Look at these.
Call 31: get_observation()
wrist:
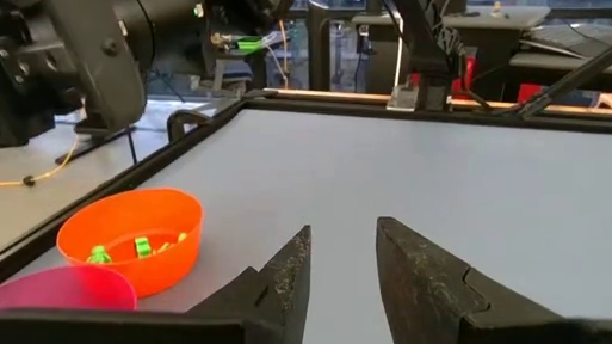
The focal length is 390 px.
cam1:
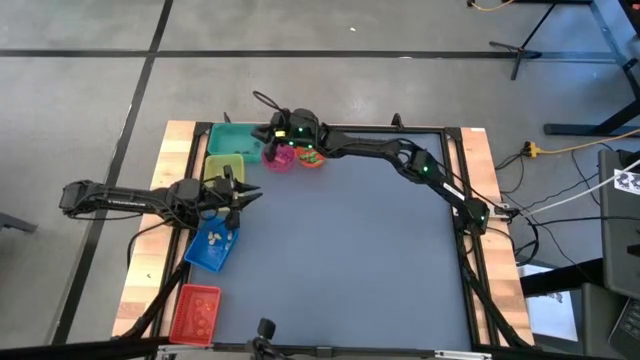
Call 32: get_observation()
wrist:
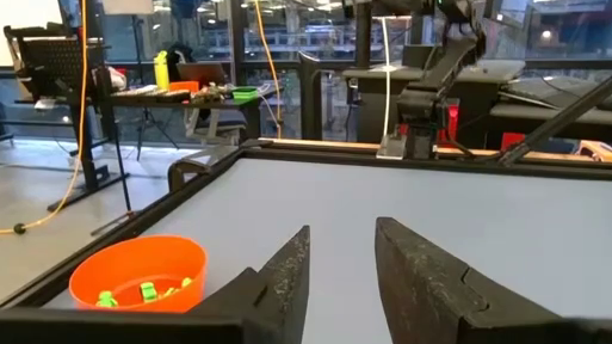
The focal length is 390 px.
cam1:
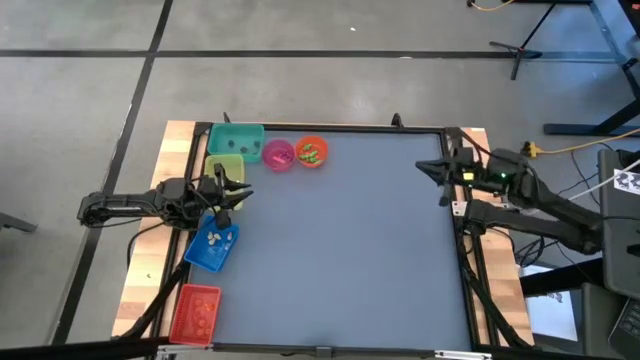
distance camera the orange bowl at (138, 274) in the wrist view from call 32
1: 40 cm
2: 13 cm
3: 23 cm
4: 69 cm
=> 1: 40 cm
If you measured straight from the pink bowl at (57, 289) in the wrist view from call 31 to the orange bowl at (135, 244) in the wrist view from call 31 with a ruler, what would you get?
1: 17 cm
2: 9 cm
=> 2: 9 cm
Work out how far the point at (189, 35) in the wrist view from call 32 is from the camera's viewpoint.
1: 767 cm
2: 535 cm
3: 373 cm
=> 3: 373 cm
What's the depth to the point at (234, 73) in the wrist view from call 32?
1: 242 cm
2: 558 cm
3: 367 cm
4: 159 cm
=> 3: 367 cm
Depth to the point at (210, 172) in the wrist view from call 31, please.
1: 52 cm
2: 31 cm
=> 1: 52 cm
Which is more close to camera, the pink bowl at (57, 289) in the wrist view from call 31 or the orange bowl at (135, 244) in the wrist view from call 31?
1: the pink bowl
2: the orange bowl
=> 1: the pink bowl
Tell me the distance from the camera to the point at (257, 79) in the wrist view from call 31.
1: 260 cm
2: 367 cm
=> 1: 260 cm
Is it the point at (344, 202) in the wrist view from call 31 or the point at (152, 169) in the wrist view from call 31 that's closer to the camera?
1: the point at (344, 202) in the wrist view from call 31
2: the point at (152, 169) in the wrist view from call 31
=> 1: the point at (344, 202) in the wrist view from call 31
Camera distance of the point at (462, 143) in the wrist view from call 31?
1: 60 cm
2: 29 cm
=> 1: 60 cm
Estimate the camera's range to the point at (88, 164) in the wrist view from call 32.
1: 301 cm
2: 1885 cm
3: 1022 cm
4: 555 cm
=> 1: 301 cm
